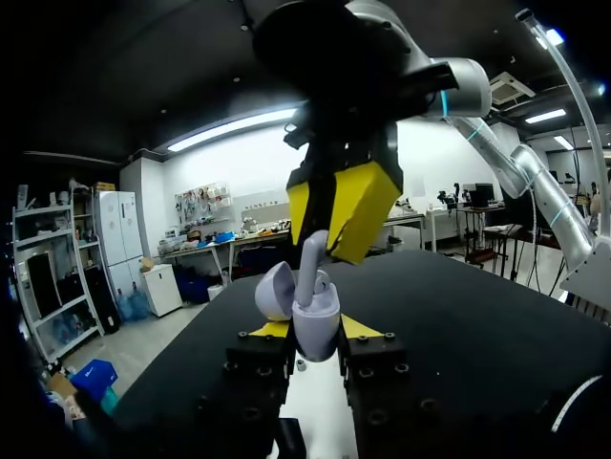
Input: distance from camera to the spot at <179, 184>?
Output: 2.95 metres.
Input: What distance separates the spot at <305, 272> from the camera?
Output: 0.09 metres.
Input: I'd like the distance from the camera to the spot at <461, 243>.
Output: 3.23 metres.
Input: By what amount is the spot at <411, 165> deeper than the spot at <176, 280>?
Output: 0.66 metres.
Input: Give an estimate of the distance between the spot at <179, 184> and the spot at <305, 272>.
Output: 3.98 metres.
